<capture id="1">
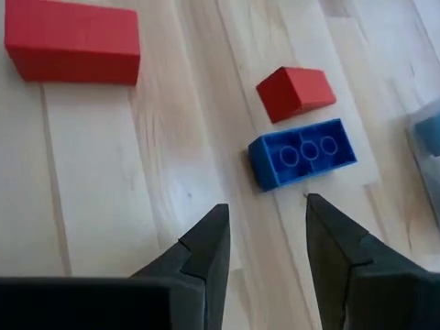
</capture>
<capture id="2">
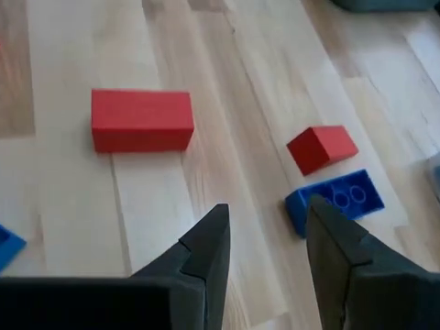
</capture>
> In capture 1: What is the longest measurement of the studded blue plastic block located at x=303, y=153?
2.7 inches.
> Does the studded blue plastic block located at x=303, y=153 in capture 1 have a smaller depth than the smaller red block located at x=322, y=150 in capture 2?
Yes.
